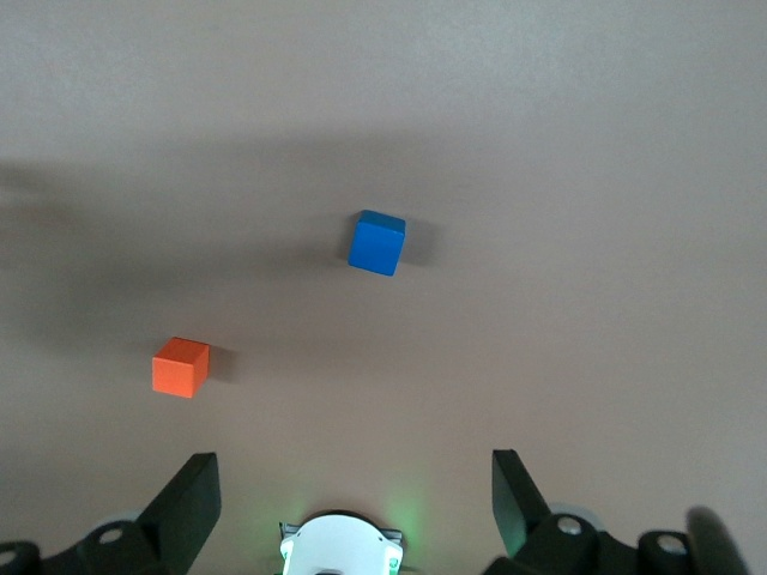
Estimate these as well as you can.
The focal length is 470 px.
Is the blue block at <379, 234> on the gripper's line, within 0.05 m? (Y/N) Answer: N.
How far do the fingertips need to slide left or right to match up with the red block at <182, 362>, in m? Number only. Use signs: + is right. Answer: -0.227
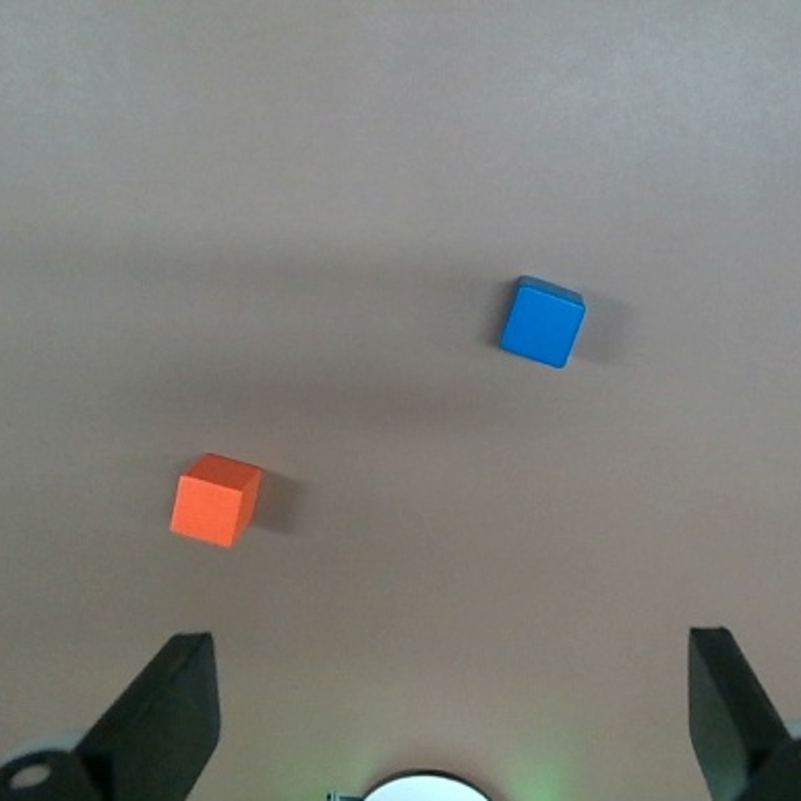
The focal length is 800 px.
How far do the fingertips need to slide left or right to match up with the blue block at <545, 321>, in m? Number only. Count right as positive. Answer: 0.043
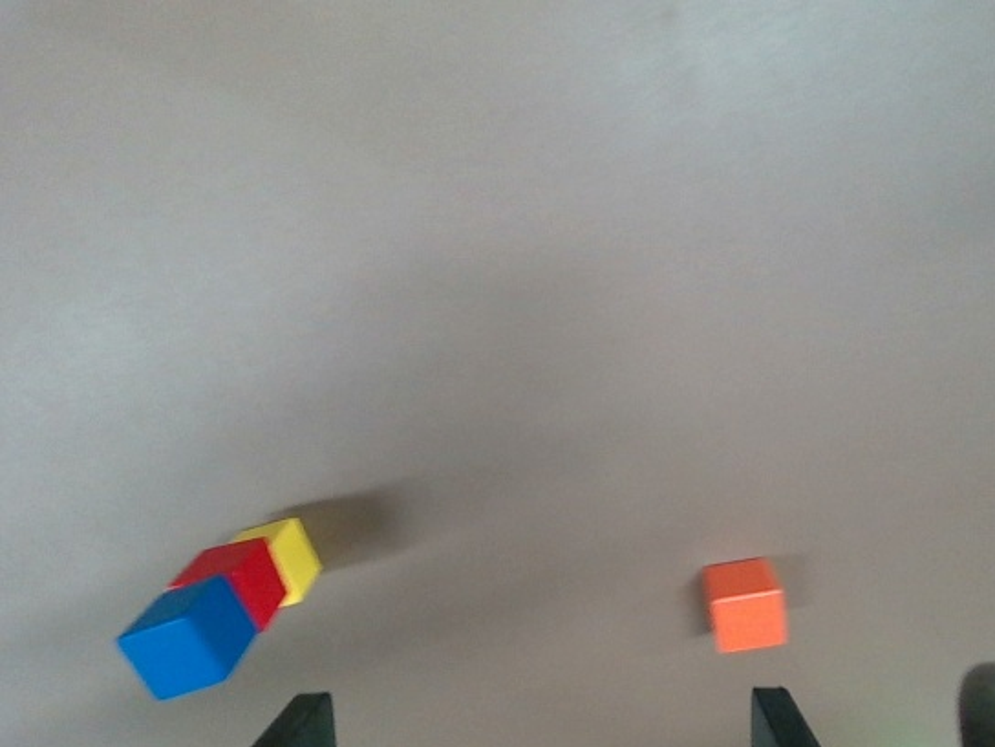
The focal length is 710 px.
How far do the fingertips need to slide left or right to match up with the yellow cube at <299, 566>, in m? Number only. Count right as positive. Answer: -0.206
